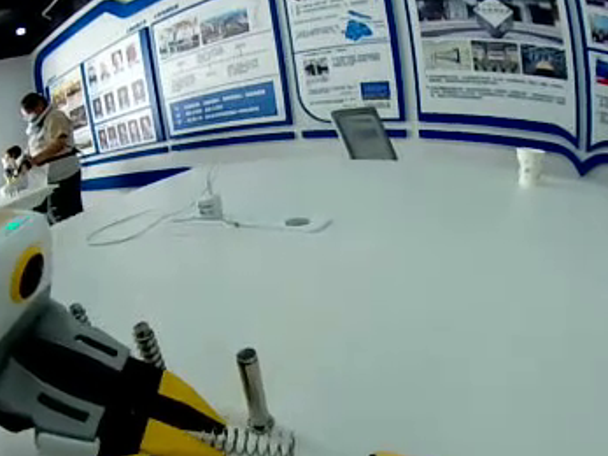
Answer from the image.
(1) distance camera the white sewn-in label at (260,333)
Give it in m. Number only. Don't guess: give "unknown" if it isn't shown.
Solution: unknown
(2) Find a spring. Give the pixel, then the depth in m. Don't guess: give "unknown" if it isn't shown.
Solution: (249,442), 0.176 meters
